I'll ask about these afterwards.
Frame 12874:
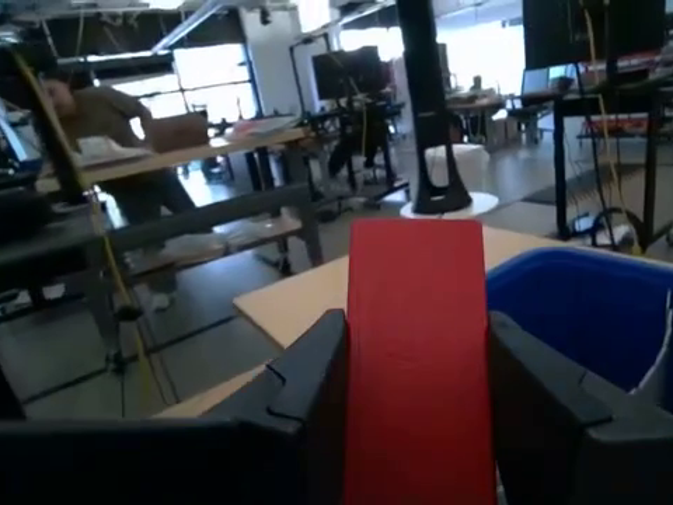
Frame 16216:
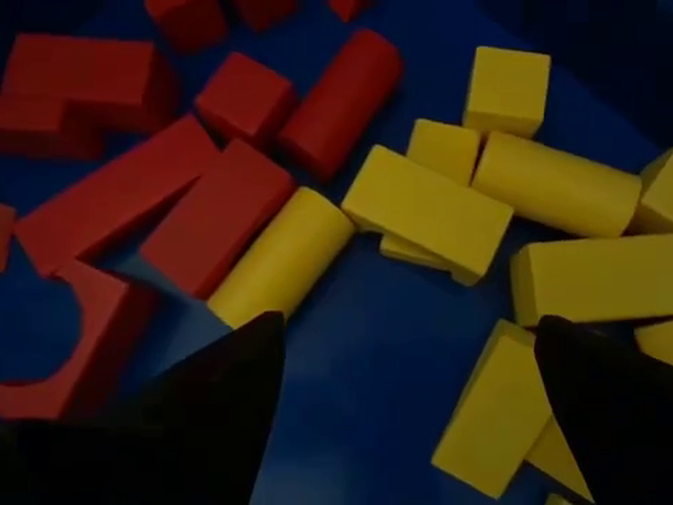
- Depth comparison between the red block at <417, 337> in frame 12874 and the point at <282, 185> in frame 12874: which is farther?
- My answer is the point at <282, 185> in frame 12874.
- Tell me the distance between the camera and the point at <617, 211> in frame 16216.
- The camera is 0.16 m from the point at <617, 211> in frame 16216.
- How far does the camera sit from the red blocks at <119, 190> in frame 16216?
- That's 0.20 m.
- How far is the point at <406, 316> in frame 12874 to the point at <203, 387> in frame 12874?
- Just about 2.18 m.
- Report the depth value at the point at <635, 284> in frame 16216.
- It's roughly 0.16 m from the lens.
